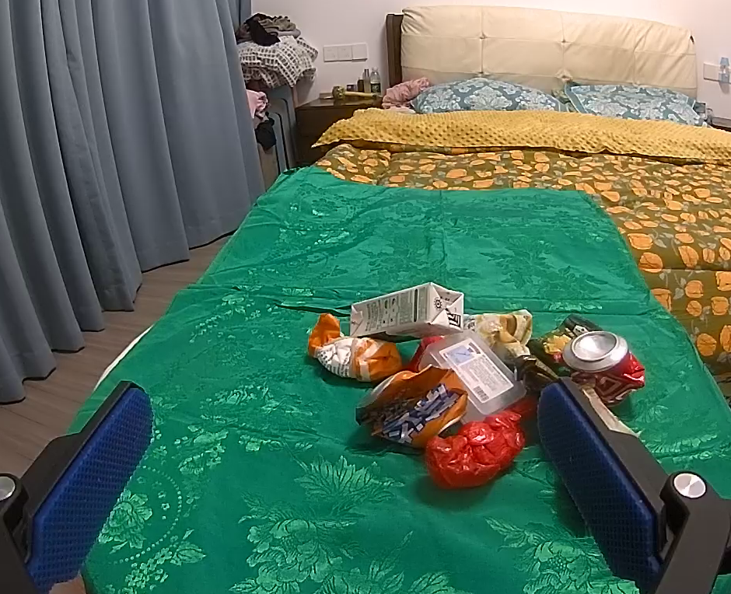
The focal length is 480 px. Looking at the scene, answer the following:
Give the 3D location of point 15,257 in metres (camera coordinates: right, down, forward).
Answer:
(-0.979, -0.090, 1.072)

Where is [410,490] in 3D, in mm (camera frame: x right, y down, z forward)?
(37, 154, 354)

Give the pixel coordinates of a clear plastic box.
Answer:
(475, 371)

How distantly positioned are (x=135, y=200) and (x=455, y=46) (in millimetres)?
1725

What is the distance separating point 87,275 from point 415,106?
1.627 meters

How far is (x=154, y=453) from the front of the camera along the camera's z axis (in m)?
0.386

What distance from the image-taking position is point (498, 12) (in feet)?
6.828

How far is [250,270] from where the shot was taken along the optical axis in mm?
695

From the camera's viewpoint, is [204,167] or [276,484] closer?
[276,484]

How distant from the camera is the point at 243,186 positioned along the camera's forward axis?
2.082 metres

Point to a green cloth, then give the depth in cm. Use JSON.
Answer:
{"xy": [316, 522], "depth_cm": 32.9}

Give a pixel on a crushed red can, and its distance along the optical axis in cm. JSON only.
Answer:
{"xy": [603, 363], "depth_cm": 40.2}

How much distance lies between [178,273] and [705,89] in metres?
2.978

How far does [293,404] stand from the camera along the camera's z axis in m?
0.449

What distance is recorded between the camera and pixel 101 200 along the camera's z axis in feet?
4.500

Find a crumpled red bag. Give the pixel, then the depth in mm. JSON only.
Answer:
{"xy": [475, 450], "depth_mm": 346}

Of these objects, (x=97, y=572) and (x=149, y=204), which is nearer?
(x=97, y=572)

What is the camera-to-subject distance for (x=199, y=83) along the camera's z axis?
1747 millimetres

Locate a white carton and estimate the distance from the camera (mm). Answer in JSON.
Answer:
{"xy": [409, 310], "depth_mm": 441}

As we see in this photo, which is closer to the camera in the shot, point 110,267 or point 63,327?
point 63,327

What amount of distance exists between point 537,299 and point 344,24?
7.920 ft

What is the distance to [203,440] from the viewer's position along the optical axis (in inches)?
16.00
